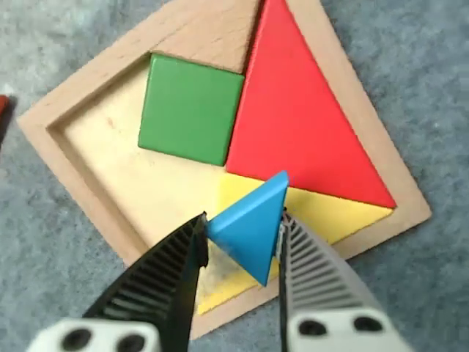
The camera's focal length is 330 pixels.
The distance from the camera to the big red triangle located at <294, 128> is 4.8 inches.
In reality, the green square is 1.3 inches wide.
